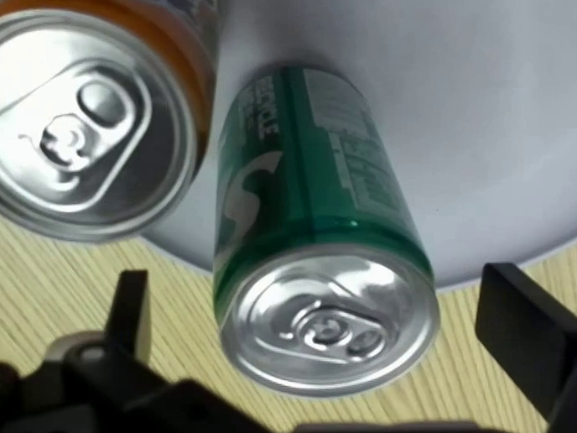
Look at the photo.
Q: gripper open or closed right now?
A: The gripper is open, with its fingers spread apart.
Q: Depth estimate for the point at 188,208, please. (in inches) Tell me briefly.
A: Looks like 9.7 inches.
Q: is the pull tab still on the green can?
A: yes, still attached
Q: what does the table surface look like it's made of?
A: light wood or wood-look laminate
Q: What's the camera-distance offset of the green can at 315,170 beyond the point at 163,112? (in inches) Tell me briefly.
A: 1.6 inches.
